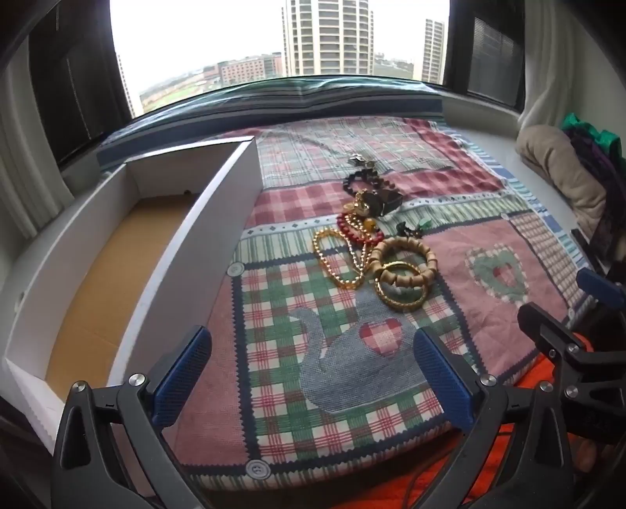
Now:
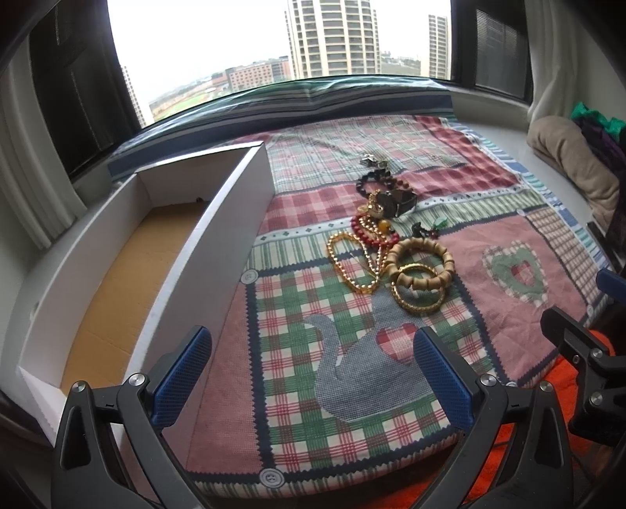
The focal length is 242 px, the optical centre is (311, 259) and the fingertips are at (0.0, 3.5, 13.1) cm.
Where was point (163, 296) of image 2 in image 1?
[151, 289]
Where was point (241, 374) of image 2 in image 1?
[227, 365]
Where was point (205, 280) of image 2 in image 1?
[193, 272]
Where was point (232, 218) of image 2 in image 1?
[221, 212]
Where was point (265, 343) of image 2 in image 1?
[251, 335]
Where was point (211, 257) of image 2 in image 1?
[200, 250]
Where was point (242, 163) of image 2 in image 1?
[232, 157]
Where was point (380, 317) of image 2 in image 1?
[364, 312]
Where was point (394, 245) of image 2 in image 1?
[379, 243]
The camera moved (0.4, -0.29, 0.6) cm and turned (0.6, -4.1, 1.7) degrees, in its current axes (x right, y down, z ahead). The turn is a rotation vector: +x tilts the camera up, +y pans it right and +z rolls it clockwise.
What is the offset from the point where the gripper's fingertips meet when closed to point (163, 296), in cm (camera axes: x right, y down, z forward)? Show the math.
Match in image 1: (151, 289)
Lens distortion: too large to triangulate
Depth ≈ 16.9 cm
Right of the camera ≈ -12.0 cm
Down from the camera ≈ 3.0 cm
Offset = (right, down, depth) − fingertips = (-12.0, 3.0, 16.9) − (0.0, 3.5, 13.1) = (-12.0, -0.5, 3.8) cm
Would the fingertips close on that exact spot? no
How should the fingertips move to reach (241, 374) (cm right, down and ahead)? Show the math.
Match in image 1: (227, 365)
Lens distortion: too large to triangulate
Depth ≈ 21.9 cm
Right of the camera ≈ -7.0 cm
Down from the camera ≈ 11.6 cm
Offset = (right, down, depth) − fingertips = (-7.0, 11.6, 21.9) − (0.0, 3.5, 13.1) = (-7.0, 8.1, 8.8) cm
Would the fingertips close on that exact spot? no
